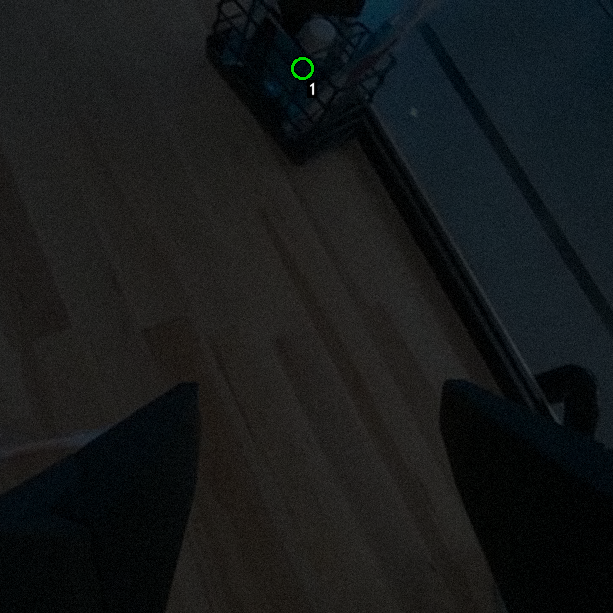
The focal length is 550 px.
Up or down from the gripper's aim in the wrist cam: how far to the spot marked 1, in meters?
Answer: I'd say 0.081 m up.
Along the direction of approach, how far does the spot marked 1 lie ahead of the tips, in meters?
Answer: Around 0.419 m to go.
